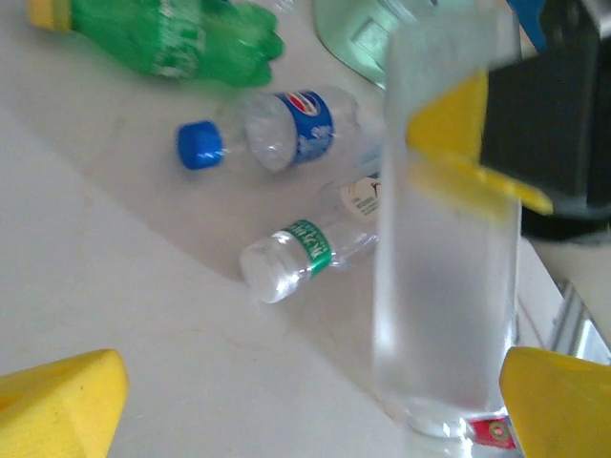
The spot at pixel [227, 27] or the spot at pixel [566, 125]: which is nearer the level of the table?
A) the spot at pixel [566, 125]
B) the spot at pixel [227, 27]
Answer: B)
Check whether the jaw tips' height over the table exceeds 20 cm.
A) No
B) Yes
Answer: A)
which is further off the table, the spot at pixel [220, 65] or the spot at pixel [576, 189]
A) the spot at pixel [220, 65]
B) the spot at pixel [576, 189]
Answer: B)
